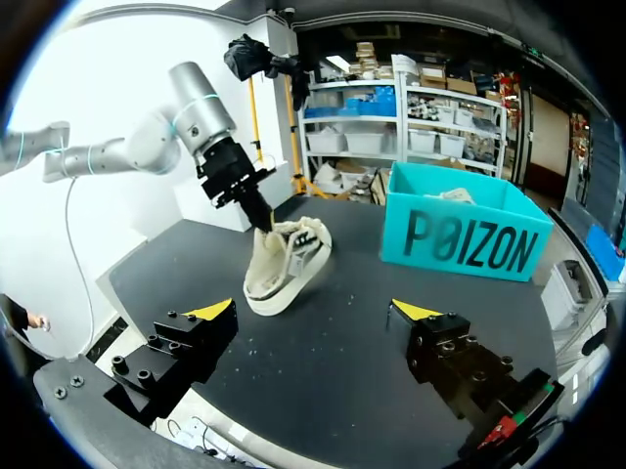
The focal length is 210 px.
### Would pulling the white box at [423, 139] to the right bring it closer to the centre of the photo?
no

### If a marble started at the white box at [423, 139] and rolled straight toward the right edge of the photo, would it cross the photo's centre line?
no

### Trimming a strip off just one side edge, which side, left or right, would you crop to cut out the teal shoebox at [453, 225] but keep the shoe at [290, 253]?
right

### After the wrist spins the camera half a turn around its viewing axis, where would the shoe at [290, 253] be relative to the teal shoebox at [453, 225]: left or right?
right

